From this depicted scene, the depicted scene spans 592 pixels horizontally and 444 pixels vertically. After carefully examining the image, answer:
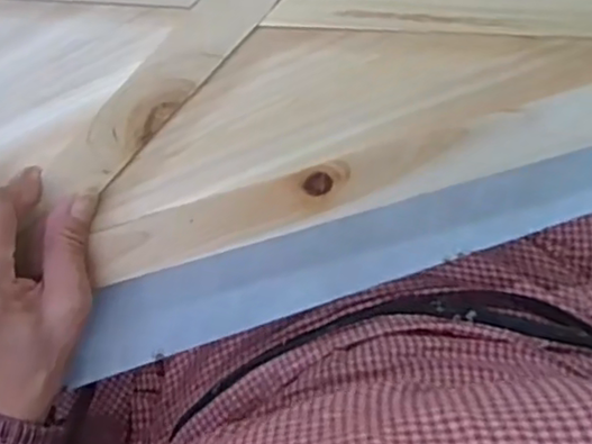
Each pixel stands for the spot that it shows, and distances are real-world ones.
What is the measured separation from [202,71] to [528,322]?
0.20 metres

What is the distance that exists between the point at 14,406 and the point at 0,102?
148mm

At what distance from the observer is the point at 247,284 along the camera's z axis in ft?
1.22

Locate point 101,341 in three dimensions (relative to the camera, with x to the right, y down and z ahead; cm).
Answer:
(-10.3, 6.3, 36.7)

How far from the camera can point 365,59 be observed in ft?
1.15

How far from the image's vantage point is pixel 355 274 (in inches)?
14.79

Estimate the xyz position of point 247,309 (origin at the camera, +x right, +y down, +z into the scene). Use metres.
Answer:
(-0.027, 0.045, 0.376)

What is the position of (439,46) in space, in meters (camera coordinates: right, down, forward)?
(0.063, -0.082, 0.351)

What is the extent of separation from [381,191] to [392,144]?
0.02m

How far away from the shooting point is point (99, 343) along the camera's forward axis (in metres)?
0.37

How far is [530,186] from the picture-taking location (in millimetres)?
387

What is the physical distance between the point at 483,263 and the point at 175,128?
18.5 centimetres

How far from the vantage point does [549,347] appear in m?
0.38

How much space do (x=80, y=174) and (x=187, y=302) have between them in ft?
0.28

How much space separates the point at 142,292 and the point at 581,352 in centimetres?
20.9

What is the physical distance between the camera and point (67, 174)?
1.117 ft

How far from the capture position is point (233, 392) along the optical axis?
0.38m

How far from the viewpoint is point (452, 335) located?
14.79 inches
